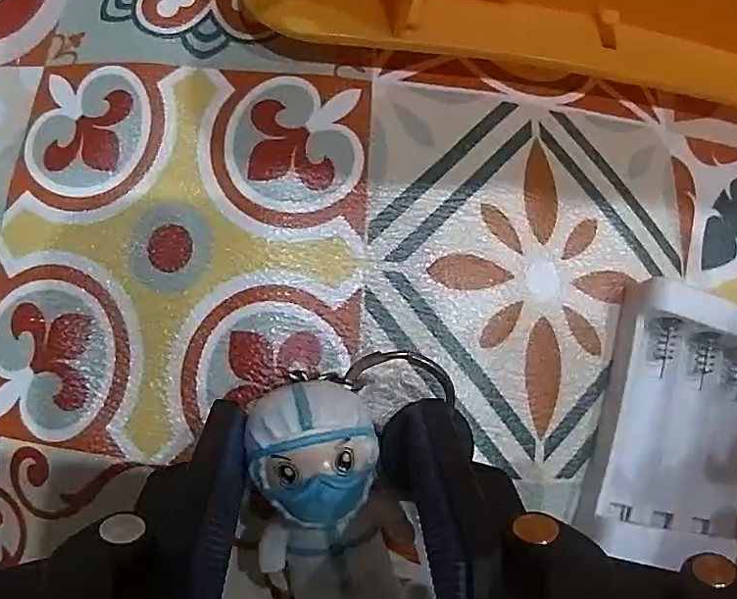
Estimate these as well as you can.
**Question:** Estimate how far from the lens the spot at pixel (726, 496) is.
A. 13.5 cm
B. 6.7 cm
C. 3.3 cm
**Answer:** A

**Question:** Checking: how far is the spot at pixel (396, 515) from my camera right now?
A. 13.2 cm
B. 7.0 cm
**Answer:** A

**Question:** The spot at pixel (200, 345) is how far from the camera?
A. 8.3 cm
B. 13.4 cm
C. 34.7 cm
D. 21.5 cm
**Answer:** B

**Question:** Under 27 cm from the camera, the spot at pixel (185, 134)?
A. No
B. Yes
**Answer:** B

**Question:** depth of the spot at pixel (234, 300)
A. 6.3 cm
B. 13.7 cm
**Answer:** B

**Question:** Range to the spot at pixel (322, 55)?
A. 30.1 cm
B. 15.2 cm
C. 10.8 cm
D. 21.4 cm
**Answer:** B

